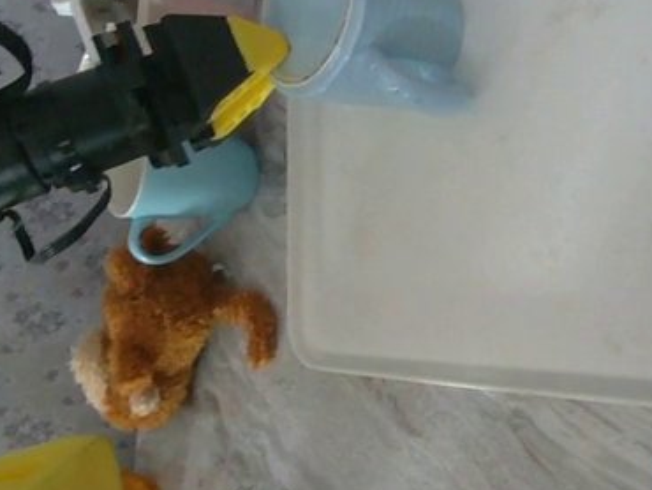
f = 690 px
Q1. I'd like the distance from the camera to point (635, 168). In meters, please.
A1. 0.309 m, roughly.

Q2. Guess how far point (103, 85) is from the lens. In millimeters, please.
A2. 367 mm, roughly.

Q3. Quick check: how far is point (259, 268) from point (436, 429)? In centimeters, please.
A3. Just about 22.5 cm.

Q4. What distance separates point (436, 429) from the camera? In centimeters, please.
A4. 41.1 cm from the camera.

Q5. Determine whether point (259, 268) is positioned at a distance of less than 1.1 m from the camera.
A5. Yes

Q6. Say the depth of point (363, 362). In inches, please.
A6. Close to 18.2 in.

